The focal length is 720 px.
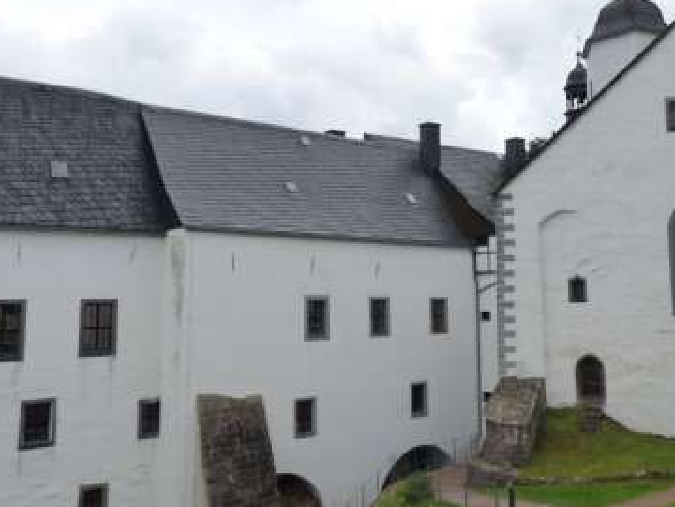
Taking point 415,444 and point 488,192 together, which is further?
point 488,192

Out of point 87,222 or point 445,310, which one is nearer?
point 87,222

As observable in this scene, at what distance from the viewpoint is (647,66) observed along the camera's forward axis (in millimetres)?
18337

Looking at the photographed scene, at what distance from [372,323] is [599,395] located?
22.9ft

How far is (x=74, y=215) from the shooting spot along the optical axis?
59.0 ft

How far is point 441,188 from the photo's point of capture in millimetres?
26887

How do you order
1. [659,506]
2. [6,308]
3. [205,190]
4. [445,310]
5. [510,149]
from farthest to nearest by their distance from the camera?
[510,149], [445,310], [205,190], [6,308], [659,506]

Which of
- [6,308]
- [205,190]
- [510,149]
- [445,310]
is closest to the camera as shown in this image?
[6,308]

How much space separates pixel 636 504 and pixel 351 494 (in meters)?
9.39

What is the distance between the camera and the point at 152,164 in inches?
797

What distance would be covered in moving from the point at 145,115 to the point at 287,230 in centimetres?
548

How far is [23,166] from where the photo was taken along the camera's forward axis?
59.7 ft

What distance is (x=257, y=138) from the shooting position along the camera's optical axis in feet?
76.5

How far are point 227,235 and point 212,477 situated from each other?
6.05 metres

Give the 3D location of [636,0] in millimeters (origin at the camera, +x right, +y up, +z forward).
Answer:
(12079, 10185, 27727)

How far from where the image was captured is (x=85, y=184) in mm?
18783

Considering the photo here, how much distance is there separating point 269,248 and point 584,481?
994 centimetres

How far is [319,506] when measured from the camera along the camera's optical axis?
20406 millimetres

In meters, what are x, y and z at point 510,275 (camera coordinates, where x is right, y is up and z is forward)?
(4.95, -0.61, 20.11)

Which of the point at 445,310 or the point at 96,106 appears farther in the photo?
the point at 445,310

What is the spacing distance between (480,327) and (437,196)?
16.8ft

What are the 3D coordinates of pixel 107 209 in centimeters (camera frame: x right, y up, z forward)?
(-579, 114, 1862)

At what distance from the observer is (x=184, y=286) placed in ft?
60.2
